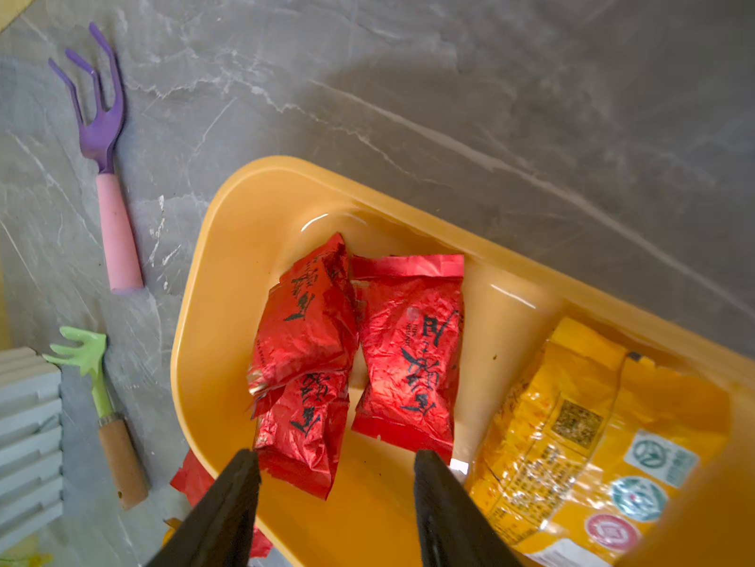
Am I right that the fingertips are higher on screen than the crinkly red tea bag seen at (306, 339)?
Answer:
no
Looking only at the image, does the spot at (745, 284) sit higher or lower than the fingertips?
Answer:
higher
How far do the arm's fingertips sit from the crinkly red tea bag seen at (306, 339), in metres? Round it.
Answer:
0.05m
